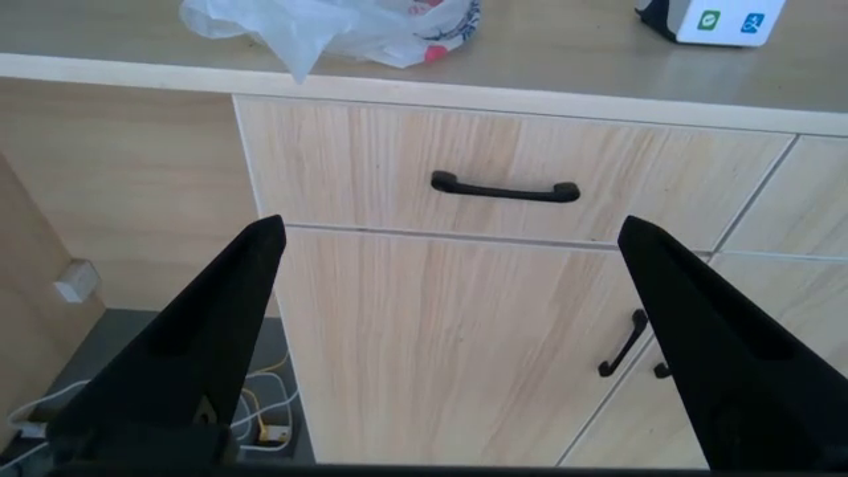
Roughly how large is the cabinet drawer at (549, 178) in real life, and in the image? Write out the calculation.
Actual size ~ 42.2 cm
Opposite edges: (249, 158), (750, 193)
Size in pixels = sqrt((750 - 249)**2 + (193 - 158)**2) = 502 px
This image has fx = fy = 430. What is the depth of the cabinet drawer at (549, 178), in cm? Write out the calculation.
Distance from the camera = focal length * actual size / size in pixels = 430 * 42.2 / 502 = 36.1 cm
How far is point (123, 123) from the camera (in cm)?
88.5
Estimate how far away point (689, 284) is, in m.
0.10
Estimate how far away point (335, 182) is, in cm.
38.7
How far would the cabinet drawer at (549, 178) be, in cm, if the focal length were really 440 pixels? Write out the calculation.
Distance from the camera = focal length * actual size / size in pixels = 440 * 42.2 / 502 = 37.0 cm
